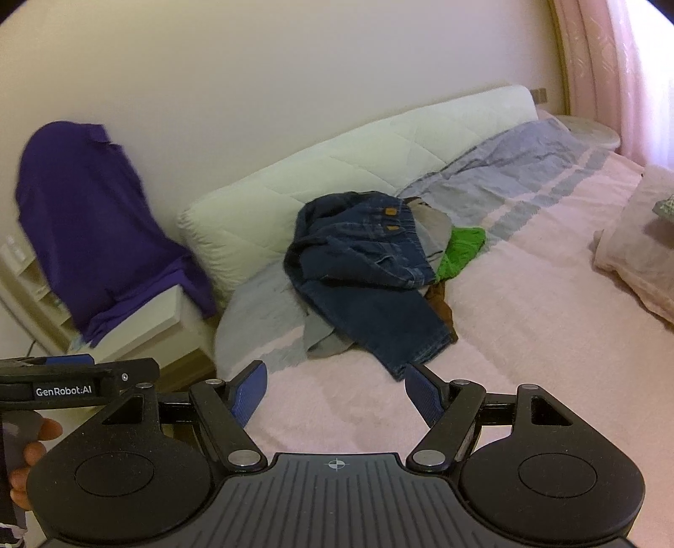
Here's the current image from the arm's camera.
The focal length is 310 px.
<question>What is the depth value of the spot at 261,329 in cm? Reply in plain English.</question>
<answer>It's 74.4cm away.</answer>
<question>What's the 3D distance the spot at 347,226 to the spot at 330,105 in cm? Reply in plain English.</question>
<answer>Somewhere around 47.5cm.</answer>
<question>Let me know the depth of the spot at 347,226. Answer in cm. Reply in plain English.</question>
<answer>The spot at 347,226 sits about 67.0cm away.</answer>
<question>Between the spot at 114,136 and the spot at 536,215, what's the distance in cm? Reply in plain English.</question>
<answer>Straight line: 119.2cm.</answer>
